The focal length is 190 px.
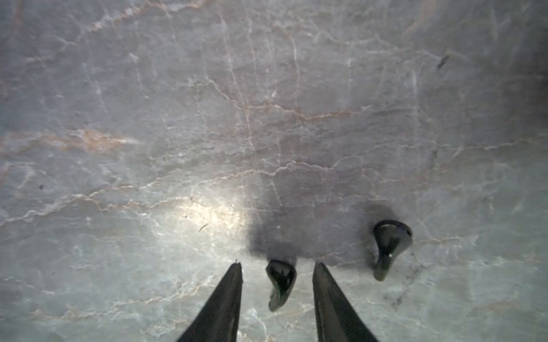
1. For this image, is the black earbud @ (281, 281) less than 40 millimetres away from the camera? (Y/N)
N
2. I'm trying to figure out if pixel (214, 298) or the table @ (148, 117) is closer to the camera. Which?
pixel (214, 298)
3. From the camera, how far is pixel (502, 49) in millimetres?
76 millimetres
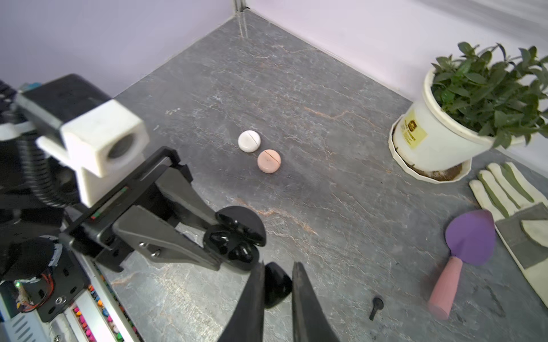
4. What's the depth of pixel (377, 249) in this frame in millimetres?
349 millimetres
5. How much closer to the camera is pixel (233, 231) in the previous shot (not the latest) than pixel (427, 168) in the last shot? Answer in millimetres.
286 millimetres
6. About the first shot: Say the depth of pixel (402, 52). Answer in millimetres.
79 millimetres
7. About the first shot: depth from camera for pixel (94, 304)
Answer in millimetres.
125 millimetres
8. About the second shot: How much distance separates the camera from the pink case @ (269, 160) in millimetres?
402 millimetres
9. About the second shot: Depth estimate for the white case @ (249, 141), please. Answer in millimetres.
422 millimetres
